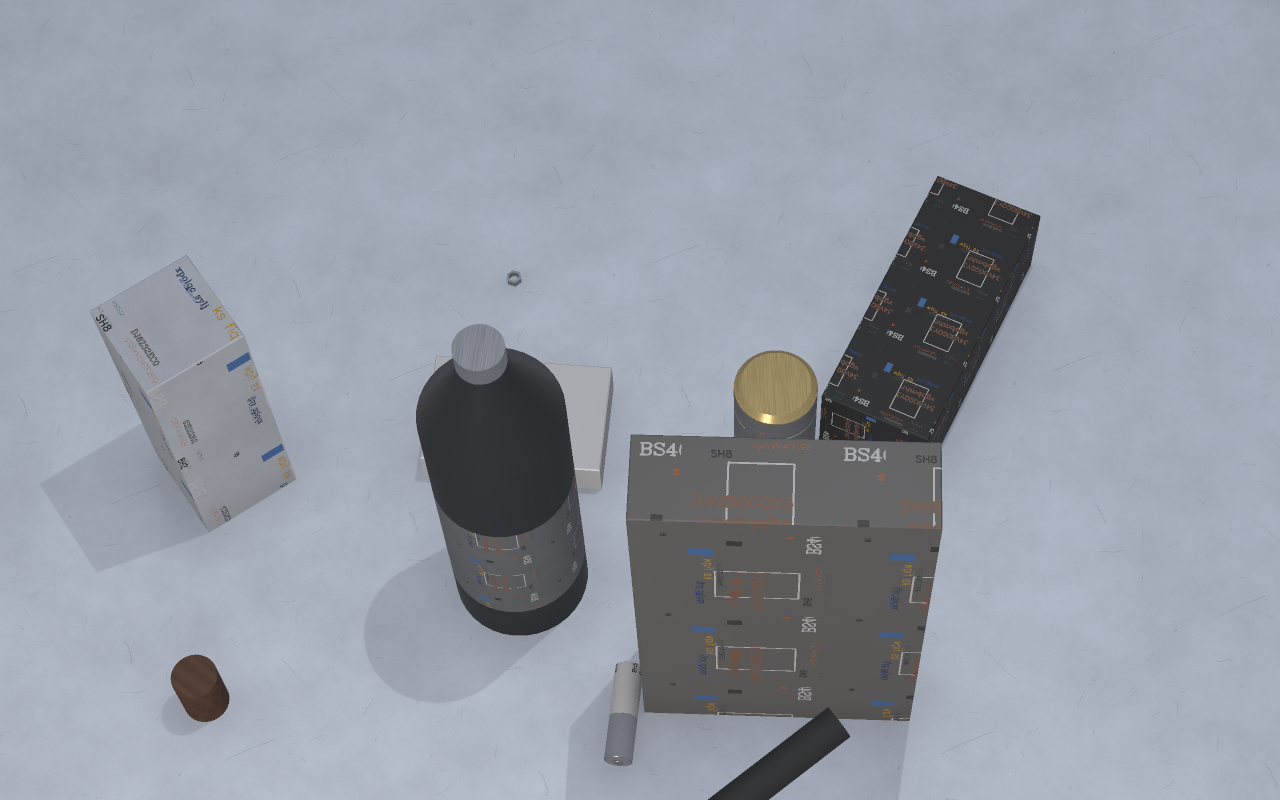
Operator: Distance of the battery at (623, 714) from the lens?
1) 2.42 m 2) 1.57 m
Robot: 2)
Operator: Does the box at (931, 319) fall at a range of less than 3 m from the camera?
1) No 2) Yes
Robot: 2)
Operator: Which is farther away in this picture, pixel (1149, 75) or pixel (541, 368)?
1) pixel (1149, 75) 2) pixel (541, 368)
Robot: 1)
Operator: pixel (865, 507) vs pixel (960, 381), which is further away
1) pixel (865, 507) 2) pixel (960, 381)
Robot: 2)
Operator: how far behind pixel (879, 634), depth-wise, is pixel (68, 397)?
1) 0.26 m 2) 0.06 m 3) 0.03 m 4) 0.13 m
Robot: 1)
